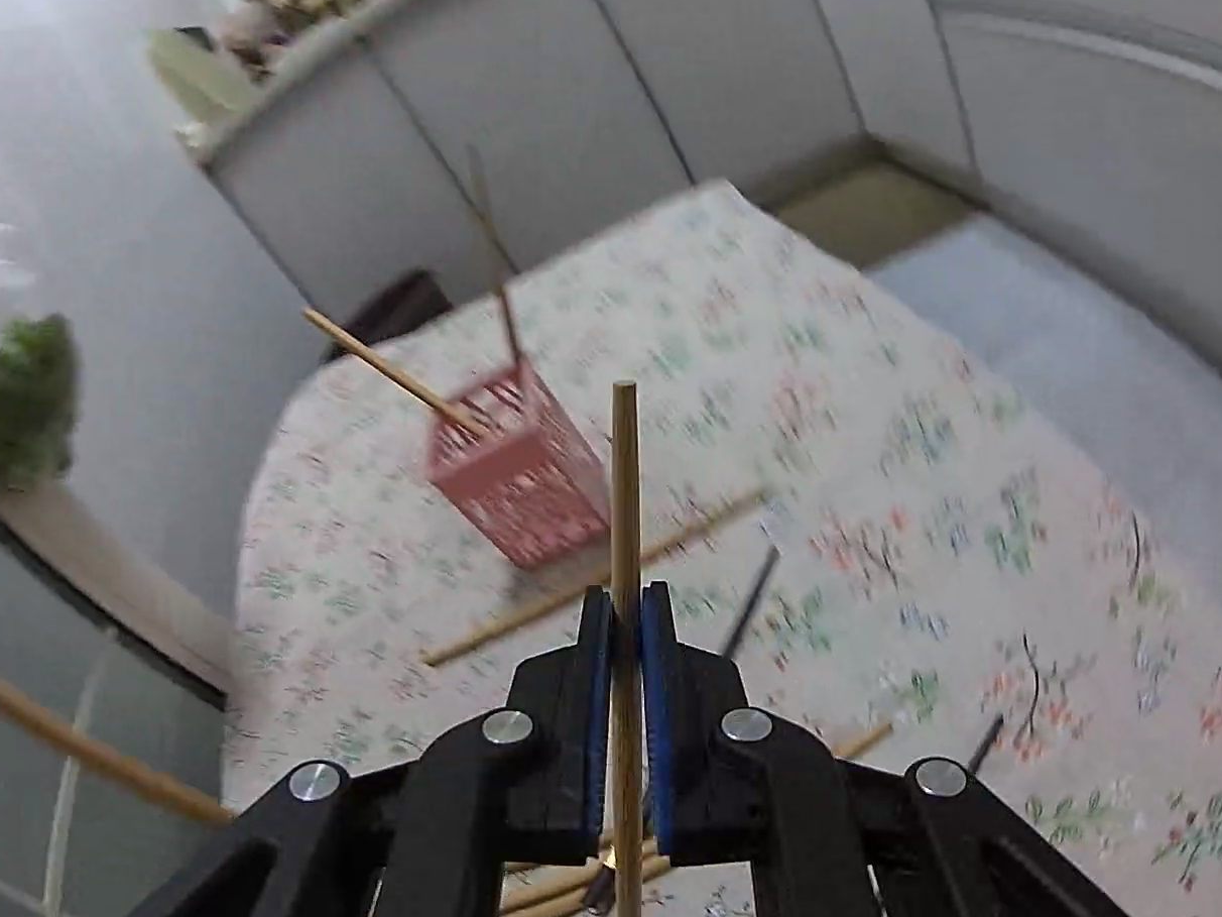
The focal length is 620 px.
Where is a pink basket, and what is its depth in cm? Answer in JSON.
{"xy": [517, 484], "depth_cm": 33.1}
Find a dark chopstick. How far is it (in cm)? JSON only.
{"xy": [747, 605], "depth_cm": 29.1}
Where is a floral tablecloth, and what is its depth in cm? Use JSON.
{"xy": [939, 494], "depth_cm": 27.7}
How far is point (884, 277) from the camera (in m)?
0.899
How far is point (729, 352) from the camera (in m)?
0.433
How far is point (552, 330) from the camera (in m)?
0.570
